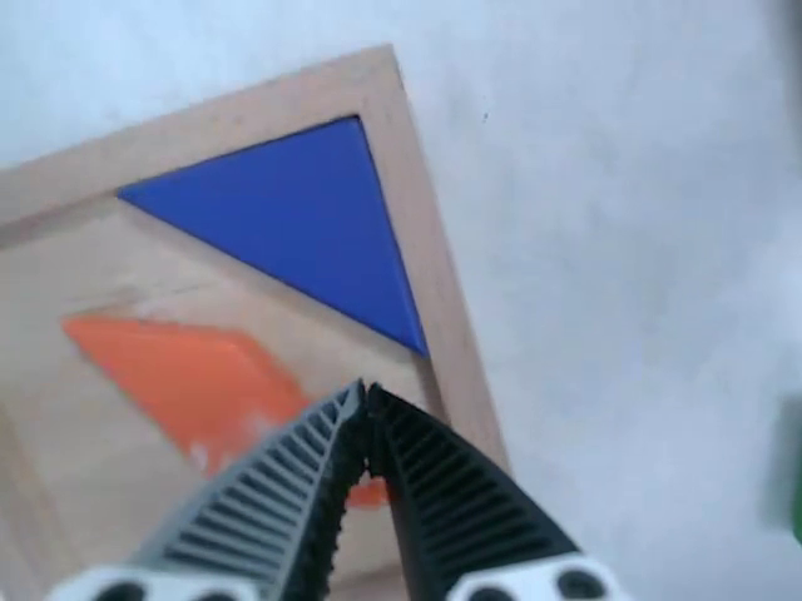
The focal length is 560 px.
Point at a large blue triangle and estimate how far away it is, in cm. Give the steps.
Position in the image: (293, 203)
Endpoints: (271, 276), (352, 118)
Size in pixels = √((352 - 271)² + (276 - 118)²) = 178 px
Real size ≈ 3.4 cm
Distance from the camera = focal length × real size / size in pixels = 560 × 3.4 / 178 = 10.7 cm
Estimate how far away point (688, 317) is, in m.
0.118
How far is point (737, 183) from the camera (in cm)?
11.2
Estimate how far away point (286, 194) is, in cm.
10.7
